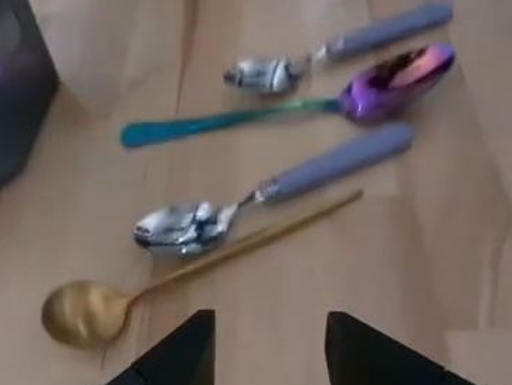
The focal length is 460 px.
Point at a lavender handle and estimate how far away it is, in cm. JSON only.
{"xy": [382, 144], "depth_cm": 25.2}
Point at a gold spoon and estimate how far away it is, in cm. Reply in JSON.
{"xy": [85, 307], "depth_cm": 22.0}
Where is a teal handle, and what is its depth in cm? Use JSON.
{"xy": [142, 132], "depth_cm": 29.8}
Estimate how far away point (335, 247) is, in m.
0.230
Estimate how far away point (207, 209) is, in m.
0.246
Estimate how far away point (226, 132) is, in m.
0.286
